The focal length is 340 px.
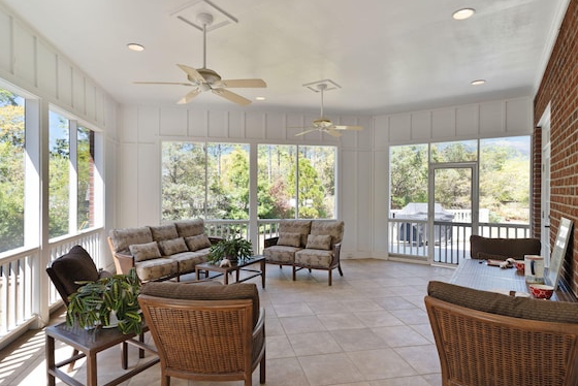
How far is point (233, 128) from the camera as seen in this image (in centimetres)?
660

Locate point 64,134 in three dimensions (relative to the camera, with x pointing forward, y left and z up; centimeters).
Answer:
(427, 293, 76)

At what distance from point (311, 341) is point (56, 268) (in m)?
2.31

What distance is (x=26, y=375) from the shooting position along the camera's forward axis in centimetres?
264

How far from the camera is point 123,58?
395 centimetres

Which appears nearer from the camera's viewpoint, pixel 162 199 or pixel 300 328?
pixel 300 328

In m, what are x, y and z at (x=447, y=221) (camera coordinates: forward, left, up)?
(6.58, -3.04, -0.55)

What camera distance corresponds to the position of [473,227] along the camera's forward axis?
247 inches

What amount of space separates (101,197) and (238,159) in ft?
8.34

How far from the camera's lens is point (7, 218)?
319 centimetres

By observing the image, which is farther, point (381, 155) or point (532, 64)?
point (381, 155)

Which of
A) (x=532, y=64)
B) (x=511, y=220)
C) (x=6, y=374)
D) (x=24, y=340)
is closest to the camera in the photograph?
(x=6, y=374)

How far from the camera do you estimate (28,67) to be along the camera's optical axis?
10.6 feet

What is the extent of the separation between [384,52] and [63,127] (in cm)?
409

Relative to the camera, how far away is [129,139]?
6.18m

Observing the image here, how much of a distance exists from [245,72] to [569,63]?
3371 millimetres

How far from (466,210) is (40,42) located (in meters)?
6.85

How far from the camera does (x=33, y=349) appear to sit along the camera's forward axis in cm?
305

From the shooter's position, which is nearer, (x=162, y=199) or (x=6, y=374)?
(x=6, y=374)

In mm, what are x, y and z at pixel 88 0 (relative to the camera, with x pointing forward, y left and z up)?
(2729, 1672, 1602)

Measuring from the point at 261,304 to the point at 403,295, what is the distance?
2009 mm

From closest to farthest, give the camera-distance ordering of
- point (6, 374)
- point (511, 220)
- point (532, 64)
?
point (6, 374) < point (532, 64) < point (511, 220)

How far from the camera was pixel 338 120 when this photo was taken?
7.09 meters
